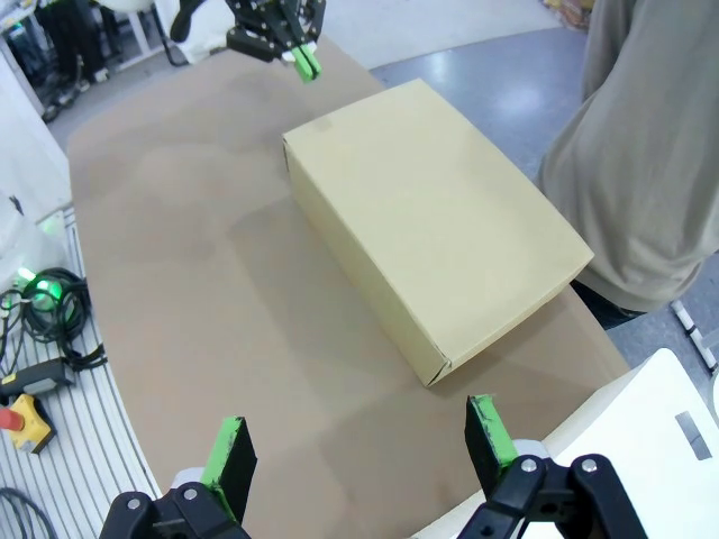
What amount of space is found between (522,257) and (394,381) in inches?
7.55

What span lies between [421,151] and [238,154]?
0.33m

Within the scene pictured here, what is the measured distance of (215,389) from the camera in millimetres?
472

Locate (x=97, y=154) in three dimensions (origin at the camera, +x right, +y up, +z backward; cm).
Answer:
(-53.5, 26.7, -71.2)

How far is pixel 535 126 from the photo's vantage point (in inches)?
63.59

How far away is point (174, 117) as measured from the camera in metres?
0.71

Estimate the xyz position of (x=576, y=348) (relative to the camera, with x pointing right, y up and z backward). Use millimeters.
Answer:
(266, -79, -434)

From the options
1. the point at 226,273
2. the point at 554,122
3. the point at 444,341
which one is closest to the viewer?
the point at 444,341

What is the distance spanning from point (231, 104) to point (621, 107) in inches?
25.36

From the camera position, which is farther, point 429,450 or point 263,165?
point 263,165

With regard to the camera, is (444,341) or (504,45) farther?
(504,45)

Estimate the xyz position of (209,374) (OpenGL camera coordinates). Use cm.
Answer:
(-17.9, -11.5, -48.1)

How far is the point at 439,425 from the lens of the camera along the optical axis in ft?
1.36

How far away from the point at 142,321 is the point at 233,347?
15.6 cm

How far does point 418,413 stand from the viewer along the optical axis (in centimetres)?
42.5

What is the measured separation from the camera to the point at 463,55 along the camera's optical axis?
6.163 ft

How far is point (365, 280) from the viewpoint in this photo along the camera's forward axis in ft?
1.44

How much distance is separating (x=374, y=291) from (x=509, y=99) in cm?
169.1

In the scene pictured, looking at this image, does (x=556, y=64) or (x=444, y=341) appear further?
(x=556, y=64)

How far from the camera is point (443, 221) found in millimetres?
403

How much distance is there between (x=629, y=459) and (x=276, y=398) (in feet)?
1.26

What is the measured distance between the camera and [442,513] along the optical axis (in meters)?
0.38

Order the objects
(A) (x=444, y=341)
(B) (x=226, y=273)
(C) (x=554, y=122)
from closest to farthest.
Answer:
(A) (x=444, y=341), (B) (x=226, y=273), (C) (x=554, y=122)
